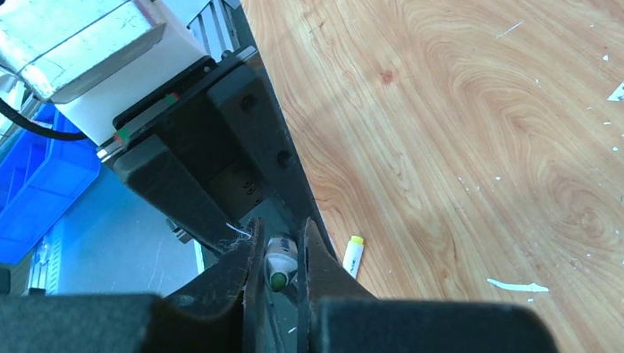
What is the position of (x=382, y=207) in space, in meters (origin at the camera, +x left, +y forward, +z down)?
(-0.057, 0.317, 0.026)

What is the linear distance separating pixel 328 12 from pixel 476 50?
19.4cm

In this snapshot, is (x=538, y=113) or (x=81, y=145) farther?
(x=81, y=145)

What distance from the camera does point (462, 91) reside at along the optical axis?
0.310 meters

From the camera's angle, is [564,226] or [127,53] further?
[564,226]

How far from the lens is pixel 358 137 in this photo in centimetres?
35.7

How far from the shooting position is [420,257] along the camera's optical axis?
284 mm

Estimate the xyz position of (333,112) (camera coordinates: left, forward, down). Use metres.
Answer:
(-0.021, 0.386, -0.064)

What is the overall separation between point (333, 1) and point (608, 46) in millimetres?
280

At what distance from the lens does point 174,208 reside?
156 mm

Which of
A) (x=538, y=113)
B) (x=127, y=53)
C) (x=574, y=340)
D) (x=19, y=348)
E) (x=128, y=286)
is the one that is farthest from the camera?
(x=128, y=286)

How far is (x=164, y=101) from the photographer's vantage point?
0.154 metres

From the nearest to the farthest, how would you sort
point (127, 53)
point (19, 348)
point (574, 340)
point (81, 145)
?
point (19, 348), point (127, 53), point (574, 340), point (81, 145)

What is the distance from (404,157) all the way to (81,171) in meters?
0.566

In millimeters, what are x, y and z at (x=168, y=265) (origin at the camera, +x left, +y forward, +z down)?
(173, 456, 107)

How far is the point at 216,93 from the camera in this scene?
0.150m

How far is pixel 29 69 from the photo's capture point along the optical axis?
98mm

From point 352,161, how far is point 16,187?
0.781m

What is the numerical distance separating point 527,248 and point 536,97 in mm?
107

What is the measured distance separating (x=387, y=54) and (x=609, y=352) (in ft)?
0.918

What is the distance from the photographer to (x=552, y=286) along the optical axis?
23.1cm

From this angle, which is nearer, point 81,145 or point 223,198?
point 223,198

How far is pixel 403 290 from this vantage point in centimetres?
28.4
